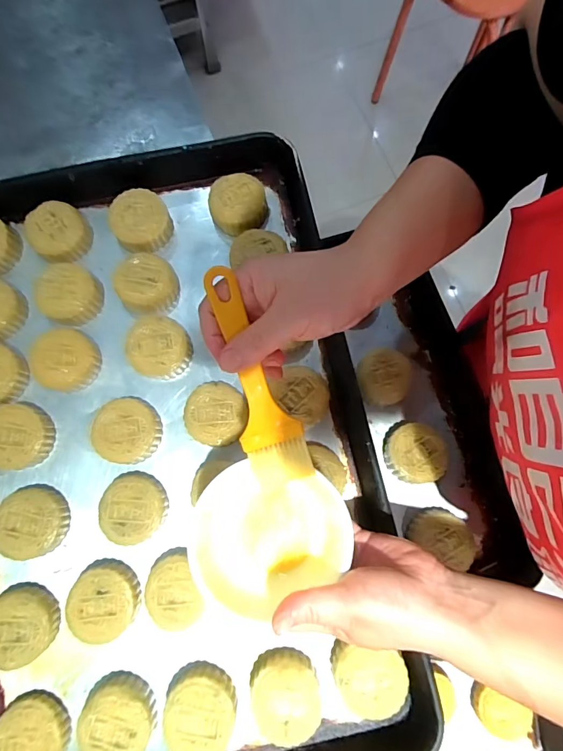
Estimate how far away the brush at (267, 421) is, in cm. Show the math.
Edges: (222, 266), (284, 480)
Physical size across the line of sight ≈ 14.9 cm
Size in pixels = √((284 − 222)² + (480 − 266)²) = 223 px
Focal length ≈ 410 px
Distance from the camera = focal length × physical size / size in pixels = 410 × 14.9 / 223 = 27.4 cm
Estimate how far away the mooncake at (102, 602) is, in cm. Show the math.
Edges: (104, 559), (104, 644)
Physical size across the line of sight ≈ 7.9 cm
Size in pixels = 644 − 559 = 85 px
Distance from the camera = focal length × physical size / size in pixels = 410 × 7.9 / 85 = 38.1 cm
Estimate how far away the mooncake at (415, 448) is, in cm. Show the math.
Edges: (383, 453), (447, 453)
Physical size across the line of sight ≈ 6.9 cm
Size in pixels = 447 − 383 = 64 px
Distance from the camera = focal length × physical size / size in pixels = 410 × 6.9 / 64 = 44.2 cm
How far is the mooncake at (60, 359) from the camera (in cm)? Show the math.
Edges: (28, 359), (101, 359)
Physical size across the line of sight ≈ 7.5 cm
Size in pixels = 101 − 28 = 73 px
Distance from the camera = focal length × physical size / size in pixels = 410 × 7.5 / 73 = 42.1 cm
